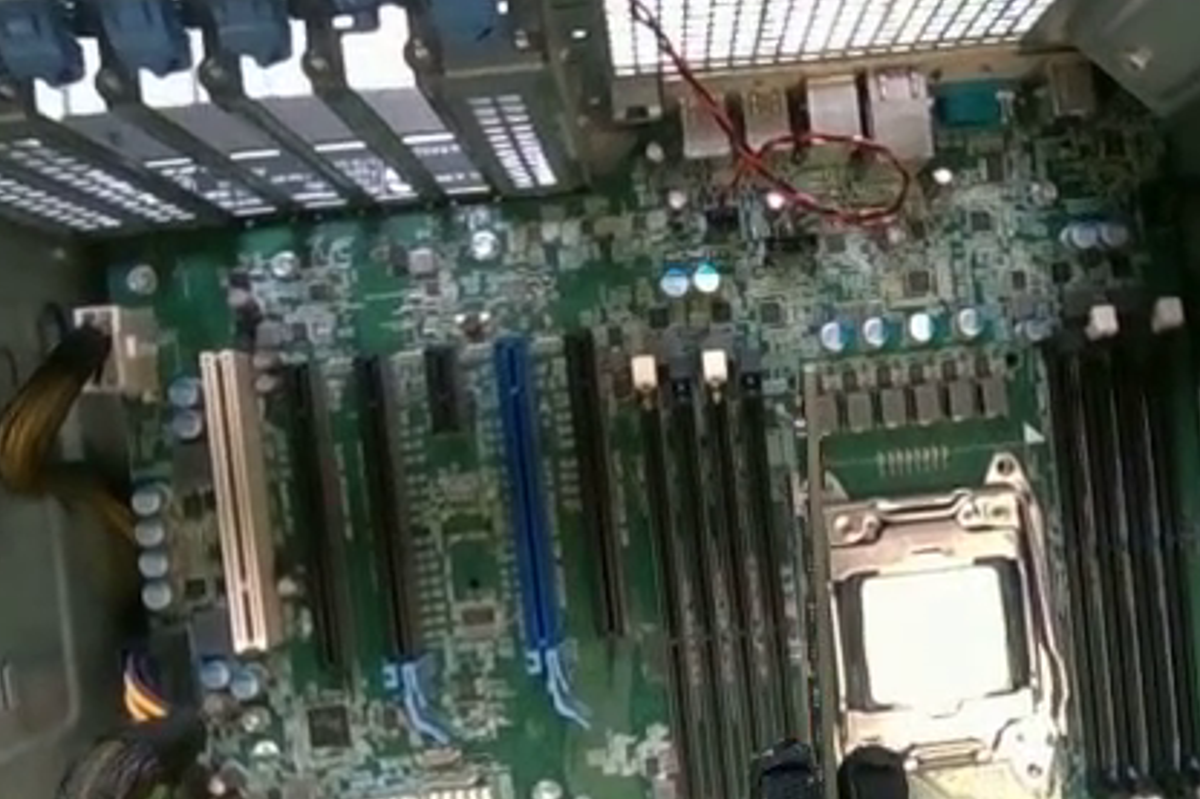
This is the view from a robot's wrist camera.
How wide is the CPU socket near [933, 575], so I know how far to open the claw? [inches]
2.6 inches.
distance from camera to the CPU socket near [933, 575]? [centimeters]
34.0 centimeters.
